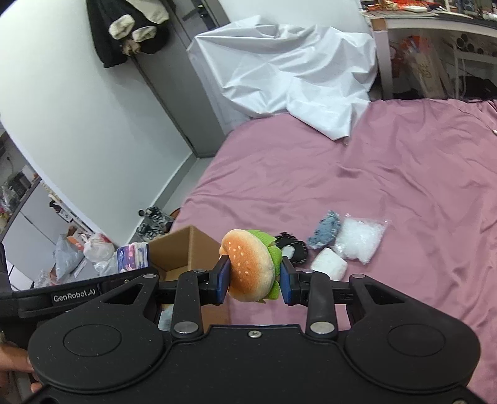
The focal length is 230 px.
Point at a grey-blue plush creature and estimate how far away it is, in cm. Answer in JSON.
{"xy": [325, 230], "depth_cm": 32.1}
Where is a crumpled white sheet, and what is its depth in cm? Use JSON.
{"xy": [298, 78], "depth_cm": 66.2}
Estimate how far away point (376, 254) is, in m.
0.277
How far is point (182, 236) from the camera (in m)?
0.365
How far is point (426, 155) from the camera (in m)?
0.335
